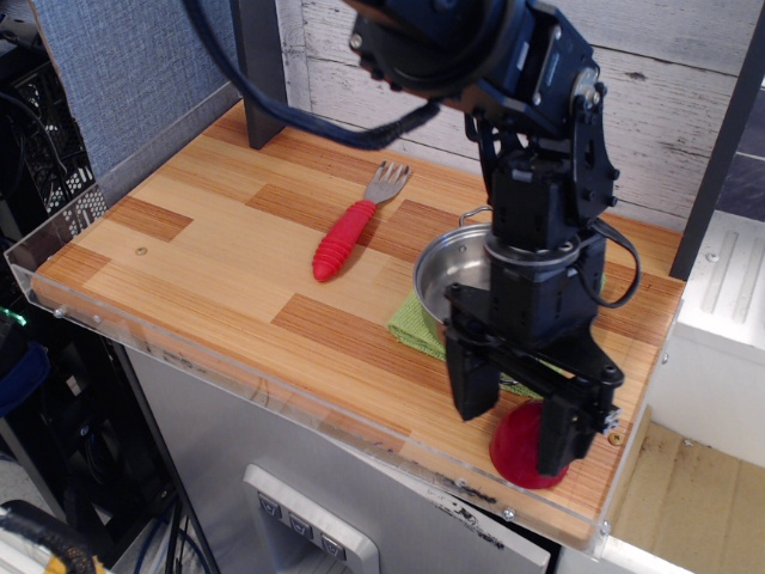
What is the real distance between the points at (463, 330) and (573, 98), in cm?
13.6
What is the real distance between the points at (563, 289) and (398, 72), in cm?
13.8
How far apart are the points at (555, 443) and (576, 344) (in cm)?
4.4
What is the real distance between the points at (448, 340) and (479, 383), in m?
0.03
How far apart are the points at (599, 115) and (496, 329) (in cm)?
10.5
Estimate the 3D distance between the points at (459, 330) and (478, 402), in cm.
4.5
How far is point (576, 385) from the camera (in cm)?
31.0
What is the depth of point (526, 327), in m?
0.31
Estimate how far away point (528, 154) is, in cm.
30.1
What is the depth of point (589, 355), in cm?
31.0
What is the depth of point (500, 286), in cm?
31.8
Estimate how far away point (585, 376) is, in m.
0.30
